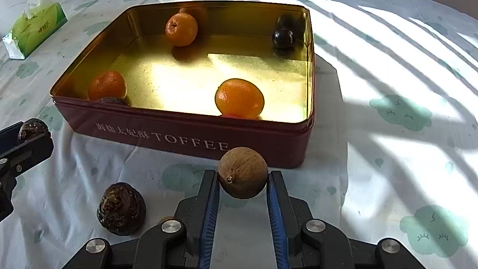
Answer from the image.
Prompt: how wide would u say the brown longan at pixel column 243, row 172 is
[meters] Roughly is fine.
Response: 0.02 meters

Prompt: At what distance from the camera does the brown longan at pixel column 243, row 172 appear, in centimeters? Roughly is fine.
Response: 11 centimeters

